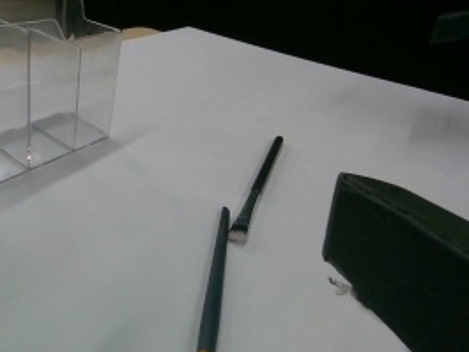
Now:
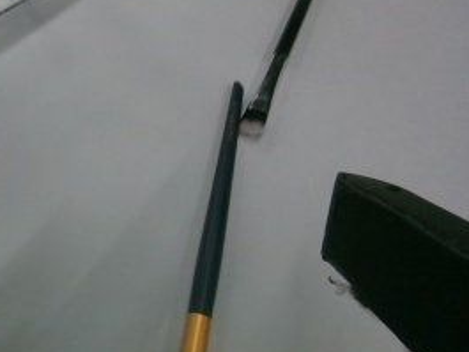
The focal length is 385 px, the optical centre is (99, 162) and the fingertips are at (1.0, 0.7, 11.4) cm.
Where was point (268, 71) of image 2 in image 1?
[246, 200]
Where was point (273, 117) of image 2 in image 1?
[253, 231]
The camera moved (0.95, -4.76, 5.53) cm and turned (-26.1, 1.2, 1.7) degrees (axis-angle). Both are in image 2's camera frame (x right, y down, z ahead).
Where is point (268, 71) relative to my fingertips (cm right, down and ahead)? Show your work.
Same point in image 1: (246, 200)
Lens distortion: small
Without the rotation = (246, 200) rotated by (26.1, -1.2, -1.7) degrees = (244, 14)
Disparity in y = 14 - 71 = -57 px
Pixels from centre = 14 - 162 = -148 px
Depth = (focal length · move down - pixels from centre · move ahead) / disparity = (385 · (-4.76) - (-148) · 5.53) / (-57) = (-1832.6 - (-818.44)) / (-57) = -1014.16 / (-57) = 17.8 cm
Right of the camera = (x - centre x) · depth / focal length = (268 - 99) · 17.8 / 385 = 7.8 cm
Down from the camera = (y - centre y) · depth / focal length = (71 - 162) · 17.8 / 385 = -4.2 cm
From the fingertips = (right, down, depth) - fingertips = (7.8, -4.2, 17.8) - (1.0, 0.7, 11.4) = (6.8, -4.9, 6.4) cm
If I closed now, would that point be between the fingertips? no
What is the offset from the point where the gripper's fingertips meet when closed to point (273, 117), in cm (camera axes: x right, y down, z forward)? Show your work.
Same point in image 1: (253, 231)
Lens distortion: small
Without the rotation = (253, 231) rotated by (26.1, -1.2, -1.7) degrees = (247, 48)
Disparity in y = 48 - 117 = -69 px
Pixels from centre = 48 - 162 = -114 px
Depth = (focal length · move down - pixels from centre · move ahead) / disparity = (385 · (-4.76) - (-114) · 5.53) / (-69) = (-1832.6 - (-630.42)) / (-69) = -1202.18 / (-69) = 17.4 cm
Right of the camera = (x - centre x) · depth / focal length = (273 - 99) · 17.4 / 385 = 7.9 cm
Down from the camera = (y - centre y) · depth / focal length = (117 - 162) · 17.4 / 385 = -2.0 cm
From the fingertips = (right, down, depth) - fingertips = (7.9, -2.0, 17.4) - (1.0, 0.7, 11.4) = (6.9, -2.7, 6.0) cm
If I closed now, would that point be between the fingertips? no
